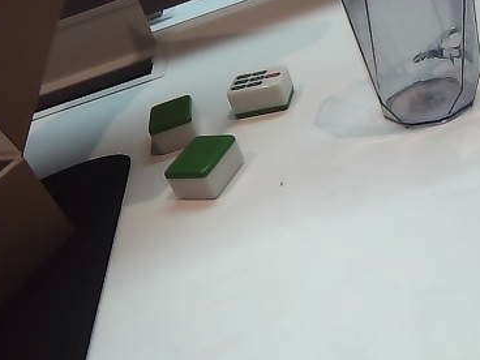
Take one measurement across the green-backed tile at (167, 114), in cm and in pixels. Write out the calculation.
Real span ≈ 3.4 cm
Edges: (149, 121), (191, 107)
Span in the image = √((191 - 149)² + (121 - 107)²) = 44 px
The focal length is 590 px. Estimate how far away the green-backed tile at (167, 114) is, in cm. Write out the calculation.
Distance = focal length × real span / span in the image = 590 × 3.4 / 44 = 45.6 cm
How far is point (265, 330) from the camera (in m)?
0.278
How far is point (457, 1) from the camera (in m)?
0.333
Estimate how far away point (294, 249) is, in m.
0.319
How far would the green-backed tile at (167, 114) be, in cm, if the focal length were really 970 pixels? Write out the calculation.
Distance = focal length × real span / span in the image = 970 × 3.4 / 44 = 75.0 cm
